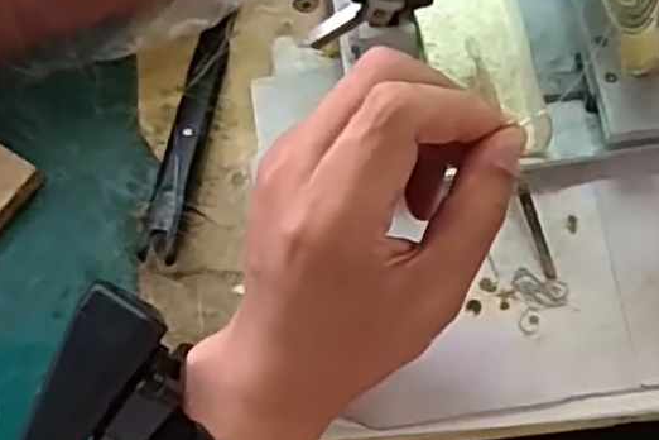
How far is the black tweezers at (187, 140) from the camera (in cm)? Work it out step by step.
Edges: (217, 21), (153, 265)
True size parallel to the image plane ≈ 12.4 cm
Size in the image = √((217 − 153)² + (265 − 21)²) = 252 px
Focal length ≈ 860 px
Distance = focal length × true size ÷ size in the image = 860 × 12.4 ÷ 252 = 42.3 cm
